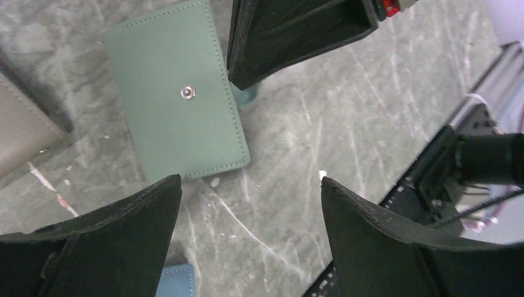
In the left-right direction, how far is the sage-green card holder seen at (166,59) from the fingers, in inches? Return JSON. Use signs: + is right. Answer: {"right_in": -2.1}
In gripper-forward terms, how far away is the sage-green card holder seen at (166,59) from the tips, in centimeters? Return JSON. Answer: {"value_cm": 6.4}
